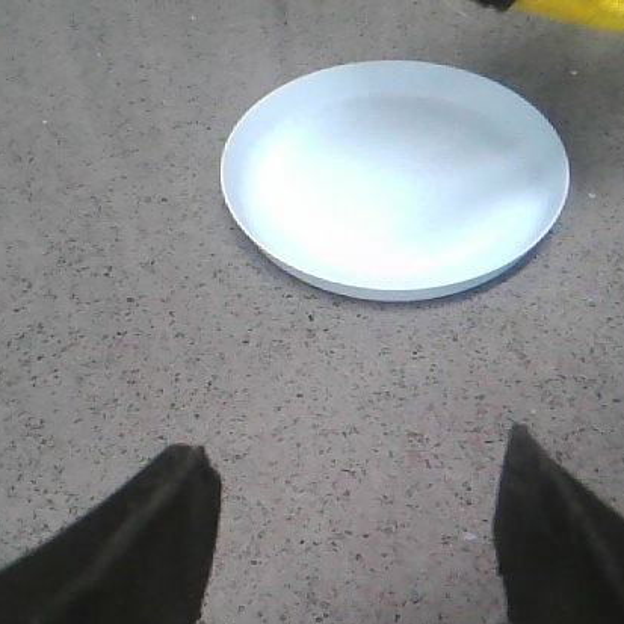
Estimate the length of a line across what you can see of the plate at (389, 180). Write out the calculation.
Physical size: about 17.9 cm
Edges: (221, 180), (567, 180)
Size in the image = 567 - 221 = 346 px
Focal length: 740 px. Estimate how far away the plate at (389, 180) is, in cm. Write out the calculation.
Depth = focal length * physical size / size in the image = 740 * 17.9 / 346 = 38.3 cm
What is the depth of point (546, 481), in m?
0.10
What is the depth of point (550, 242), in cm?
37.9
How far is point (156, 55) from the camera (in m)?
0.49
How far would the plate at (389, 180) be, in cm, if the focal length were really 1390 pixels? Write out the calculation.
Depth = focal length * physical size / size in the image = 1390 * 17.9 / 346 = 71.9 cm
